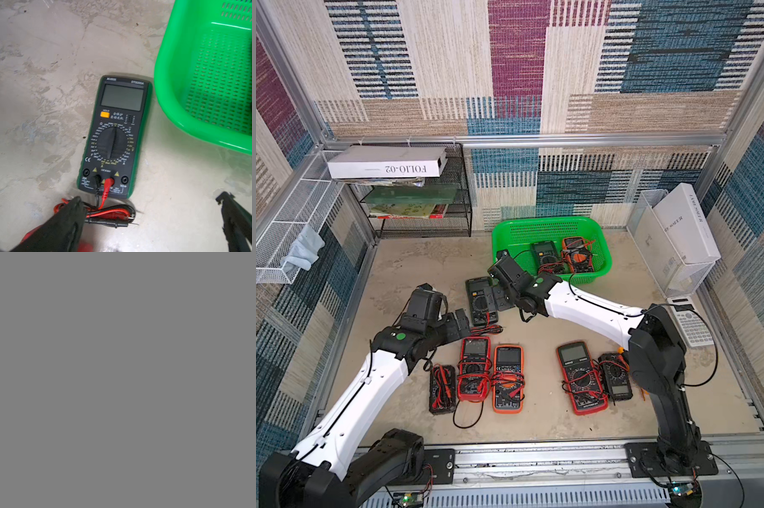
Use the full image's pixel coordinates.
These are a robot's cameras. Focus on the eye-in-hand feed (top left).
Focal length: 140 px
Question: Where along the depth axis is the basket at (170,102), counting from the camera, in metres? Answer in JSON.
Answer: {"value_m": 0.137}

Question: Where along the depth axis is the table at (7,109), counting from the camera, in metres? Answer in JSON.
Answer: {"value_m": 0.301}

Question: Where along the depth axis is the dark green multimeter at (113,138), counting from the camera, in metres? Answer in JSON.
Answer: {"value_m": 0.215}

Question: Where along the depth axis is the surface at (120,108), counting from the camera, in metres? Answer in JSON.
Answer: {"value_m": 0.230}

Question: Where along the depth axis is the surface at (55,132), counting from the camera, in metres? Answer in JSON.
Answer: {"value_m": 0.273}

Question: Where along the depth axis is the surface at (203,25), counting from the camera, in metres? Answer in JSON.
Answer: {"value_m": 0.242}

